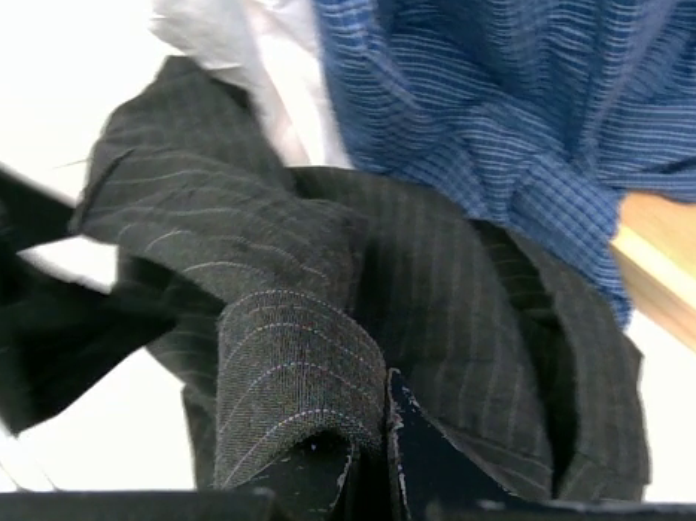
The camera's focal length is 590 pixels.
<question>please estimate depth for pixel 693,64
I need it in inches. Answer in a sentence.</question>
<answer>The distance from the camera to pixel 693,64 is 16.1 inches.</answer>
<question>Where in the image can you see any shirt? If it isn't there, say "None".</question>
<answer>288,358</answer>
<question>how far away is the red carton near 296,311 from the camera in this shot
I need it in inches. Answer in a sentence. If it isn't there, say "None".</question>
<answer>None</answer>
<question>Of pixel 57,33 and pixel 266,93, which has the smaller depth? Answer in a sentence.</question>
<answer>The nearer to the camera, of pixel 57,33 and pixel 266,93, is pixel 266,93.</answer>
